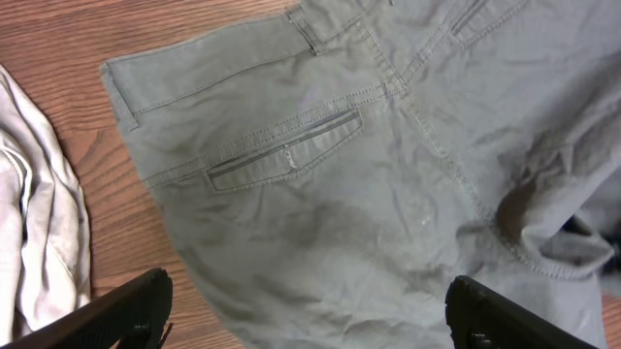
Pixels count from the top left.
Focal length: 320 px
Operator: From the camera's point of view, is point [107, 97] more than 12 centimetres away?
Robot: yes
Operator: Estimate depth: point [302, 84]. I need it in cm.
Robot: around 26.8 centimetres
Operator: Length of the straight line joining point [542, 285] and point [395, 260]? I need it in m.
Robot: around 0.145 metres
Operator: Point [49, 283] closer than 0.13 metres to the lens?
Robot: no
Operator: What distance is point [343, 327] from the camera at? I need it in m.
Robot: around 0.304 metres
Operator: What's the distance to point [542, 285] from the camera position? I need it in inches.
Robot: around 11.8 inches
